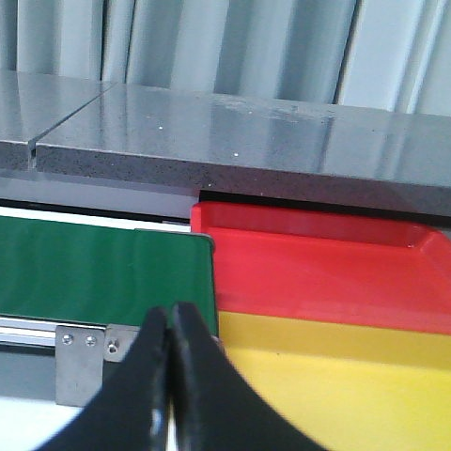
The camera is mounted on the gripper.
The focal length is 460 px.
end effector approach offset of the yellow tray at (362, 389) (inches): 7.9
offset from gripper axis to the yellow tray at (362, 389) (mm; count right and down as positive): (149, 189)
